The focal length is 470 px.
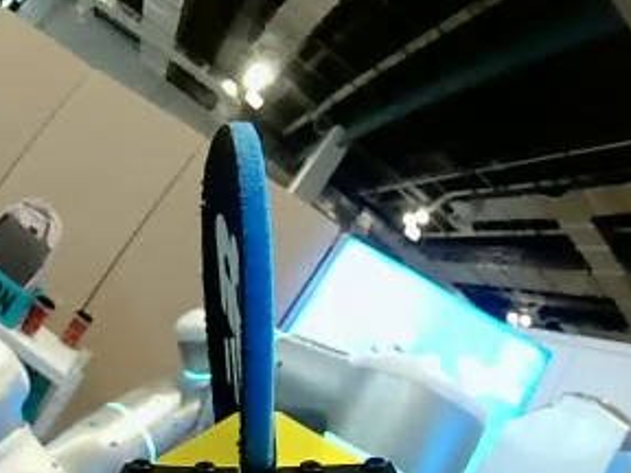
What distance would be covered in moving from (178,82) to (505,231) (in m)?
6.00

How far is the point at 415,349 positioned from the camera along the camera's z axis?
184.2 cm

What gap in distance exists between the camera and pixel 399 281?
1.93m

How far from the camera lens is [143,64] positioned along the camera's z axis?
734.9 cm

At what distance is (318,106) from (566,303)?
220.85 inches

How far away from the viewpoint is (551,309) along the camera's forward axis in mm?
7854

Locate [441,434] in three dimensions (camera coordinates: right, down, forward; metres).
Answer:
(0.097, 0.146, 0.316)

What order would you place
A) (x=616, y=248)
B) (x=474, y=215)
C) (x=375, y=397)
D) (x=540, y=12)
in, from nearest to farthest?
(x=375, y=397), (x=540, y=12), (x=616, y=248), (x=474, y=215)

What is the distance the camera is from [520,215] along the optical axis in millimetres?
6555

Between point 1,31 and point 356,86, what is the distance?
4.86 metres

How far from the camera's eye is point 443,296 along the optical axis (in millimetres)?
1872

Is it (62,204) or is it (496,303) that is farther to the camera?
(496,303)

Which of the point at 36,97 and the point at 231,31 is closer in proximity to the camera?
the point at 36,97

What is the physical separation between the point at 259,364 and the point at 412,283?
1881 mm

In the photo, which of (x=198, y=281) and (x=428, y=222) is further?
(x=428, y=222)

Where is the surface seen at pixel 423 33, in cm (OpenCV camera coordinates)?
(127.7, -228.1, 482.1)

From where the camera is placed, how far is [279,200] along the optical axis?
7.145 ft

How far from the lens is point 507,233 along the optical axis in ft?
22.85

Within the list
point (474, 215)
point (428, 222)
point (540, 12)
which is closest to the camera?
point (540, 12)

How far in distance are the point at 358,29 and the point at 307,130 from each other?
95.74 inches

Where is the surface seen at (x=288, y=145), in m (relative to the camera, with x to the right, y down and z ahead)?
(-0.456, -1.563, 7.867)

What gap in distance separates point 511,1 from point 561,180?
2.58 metres

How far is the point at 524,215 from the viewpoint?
650.5 cm
